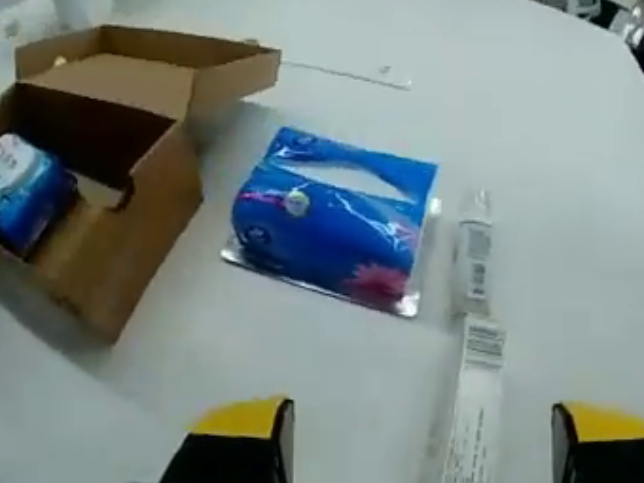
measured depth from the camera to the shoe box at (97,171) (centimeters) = 36.8
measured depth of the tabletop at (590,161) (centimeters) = 39.5
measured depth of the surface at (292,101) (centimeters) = 43.9
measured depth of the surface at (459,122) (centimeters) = 42.5
